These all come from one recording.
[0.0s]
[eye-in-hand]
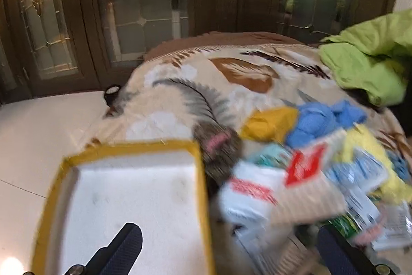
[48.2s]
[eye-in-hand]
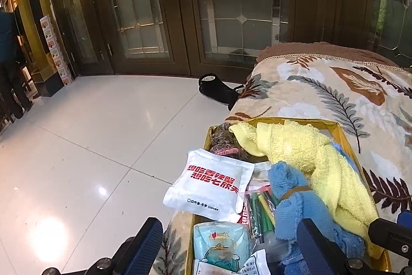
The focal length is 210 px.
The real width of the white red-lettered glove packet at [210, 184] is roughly 6.8 cm.
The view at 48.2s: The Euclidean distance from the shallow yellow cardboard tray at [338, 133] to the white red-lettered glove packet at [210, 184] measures 19.0 cm.
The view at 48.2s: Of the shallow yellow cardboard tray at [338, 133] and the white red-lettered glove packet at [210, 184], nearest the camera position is the white red-lettered glove packet.
